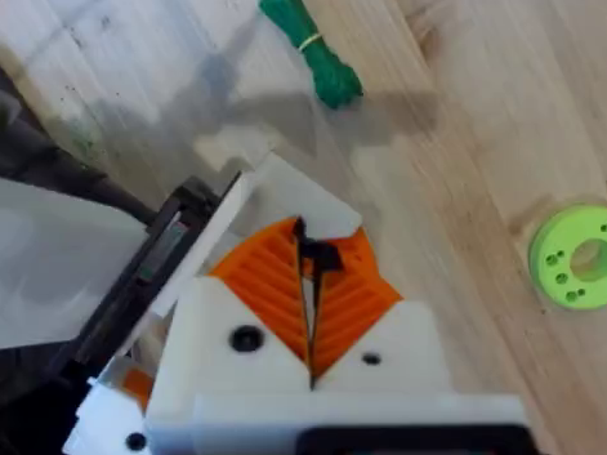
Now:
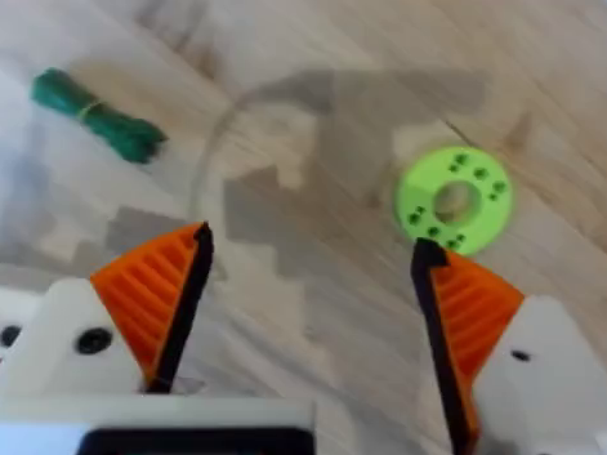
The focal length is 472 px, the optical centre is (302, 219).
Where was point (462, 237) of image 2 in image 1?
[582, 292]
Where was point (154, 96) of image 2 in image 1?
[370, 51]
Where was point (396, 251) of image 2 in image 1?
[512, 282]
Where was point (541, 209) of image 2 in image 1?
out of view
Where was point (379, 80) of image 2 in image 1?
[570, 124]
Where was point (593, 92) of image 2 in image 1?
out of view
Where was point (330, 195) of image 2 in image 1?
[480, 207]
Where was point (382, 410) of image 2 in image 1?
hidden
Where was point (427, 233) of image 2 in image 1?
[554, 277]
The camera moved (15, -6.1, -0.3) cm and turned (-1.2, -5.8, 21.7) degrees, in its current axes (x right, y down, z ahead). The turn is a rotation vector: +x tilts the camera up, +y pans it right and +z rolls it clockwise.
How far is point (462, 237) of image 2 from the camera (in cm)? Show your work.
In image 1: (582, 292)
Lens distortion: small
Corrected for the turn = (582, 292) rotated by (1.2, 5.8, -21.7) degrees = (656, 161)
Disparity in x = 656 − 462 = 194 px
Pixels from centre = 656 − 302 = 354 px
Depth = (focal length × move right − pixels from centre × move ahead) ÷ disparity = (472 × 15 − 354 × (-0.3)) ÷ 194 = (7080 − (-106.2)) ÷ 194 = 7186.2 ÷ 194 = 37.0 cm
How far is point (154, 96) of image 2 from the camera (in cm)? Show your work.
In image 1: (370, 51)
Lens distortion: small
Corrected for the turn = (370, 51) rotated by (1.2, 5.8, -21.7) degrees = (348, 15)
Disparity in x = 348 − 154 = 194 px
Pixels from centre = 348 − 302 = 46 px
Depth = (focal length × move right − pixels from centre × move ahead) ÷ disparity = (472 × 15 − 46 × (-0.3)) ÷ 194 = (7080 − (-13.8)) ÷ 194 = 7093.8 ÷ 194 = 36.6 cm
